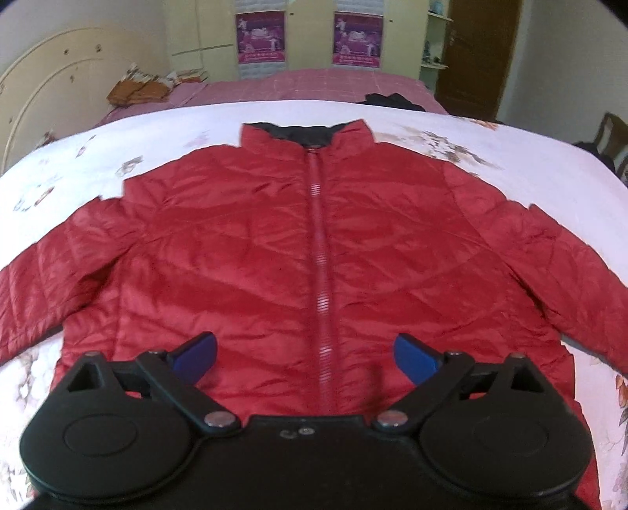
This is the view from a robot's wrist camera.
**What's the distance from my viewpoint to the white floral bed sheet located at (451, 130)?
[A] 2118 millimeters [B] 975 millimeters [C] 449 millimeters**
[C]

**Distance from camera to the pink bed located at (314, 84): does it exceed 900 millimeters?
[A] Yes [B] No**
[A]

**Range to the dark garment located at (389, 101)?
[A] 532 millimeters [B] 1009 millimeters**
[B]

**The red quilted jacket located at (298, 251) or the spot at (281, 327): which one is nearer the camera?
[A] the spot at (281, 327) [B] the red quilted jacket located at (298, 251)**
[A]

